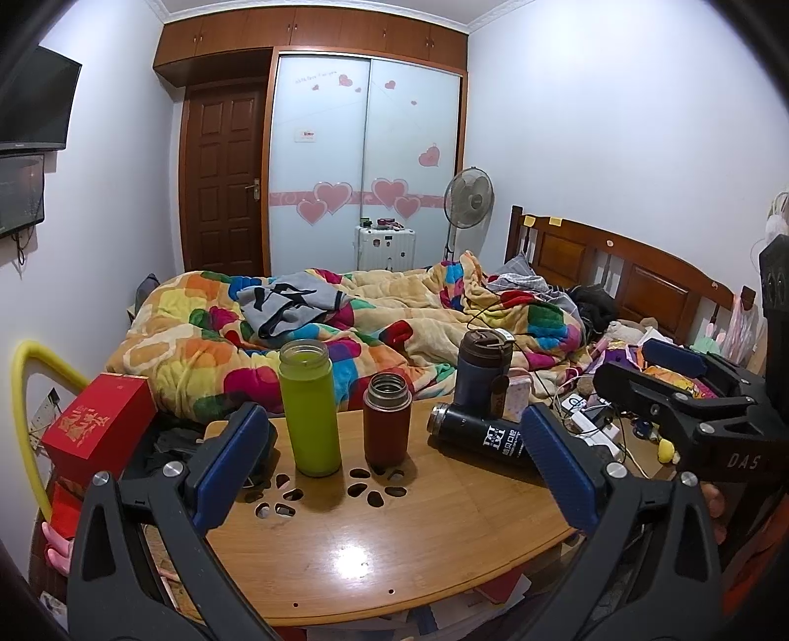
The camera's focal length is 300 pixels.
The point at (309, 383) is 0.154 metres above the table.
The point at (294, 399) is 0.134 metres above the table.
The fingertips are 0.251 metres off the table.
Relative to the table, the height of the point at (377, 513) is 0.000 metres.
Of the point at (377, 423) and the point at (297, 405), the point at (377, 423) is lower.
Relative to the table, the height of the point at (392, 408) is 0.107 metres.
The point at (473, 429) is 0.052 metres above the table.
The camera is 0.332 metres above the table.
